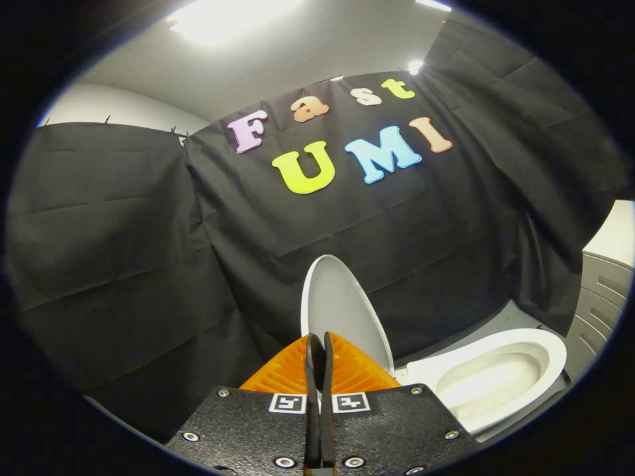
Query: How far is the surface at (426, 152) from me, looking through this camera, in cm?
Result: about 103.4 centimetres
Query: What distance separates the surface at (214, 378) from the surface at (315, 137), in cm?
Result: about 144.8 centimetres
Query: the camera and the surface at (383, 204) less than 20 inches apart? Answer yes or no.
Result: no
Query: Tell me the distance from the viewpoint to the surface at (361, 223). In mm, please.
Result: about 1044 millimetres
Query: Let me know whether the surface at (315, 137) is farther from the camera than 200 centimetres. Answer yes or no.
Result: no
